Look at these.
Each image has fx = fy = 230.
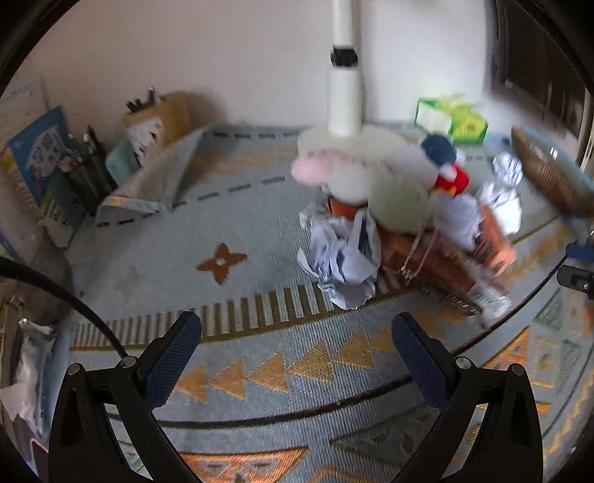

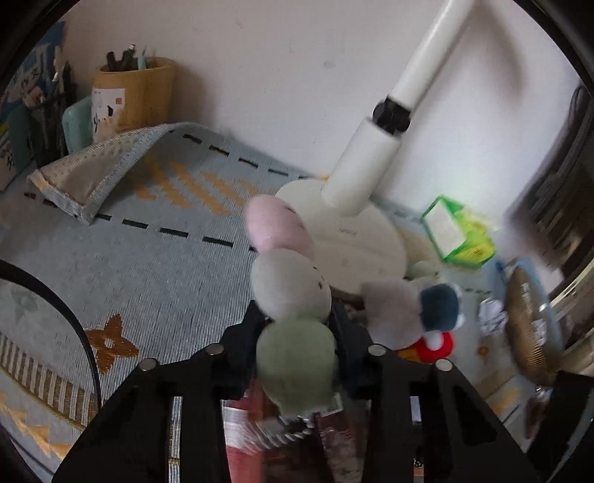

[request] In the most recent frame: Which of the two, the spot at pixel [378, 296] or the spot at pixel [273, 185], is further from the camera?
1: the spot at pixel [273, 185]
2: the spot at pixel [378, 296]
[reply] 1
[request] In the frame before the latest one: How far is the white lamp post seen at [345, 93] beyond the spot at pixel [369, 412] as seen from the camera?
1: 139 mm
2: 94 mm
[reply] 1
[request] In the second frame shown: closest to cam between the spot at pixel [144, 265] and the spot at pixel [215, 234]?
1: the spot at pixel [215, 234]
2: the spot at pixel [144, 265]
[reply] 2
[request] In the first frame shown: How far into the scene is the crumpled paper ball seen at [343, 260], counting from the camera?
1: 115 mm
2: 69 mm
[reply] 1
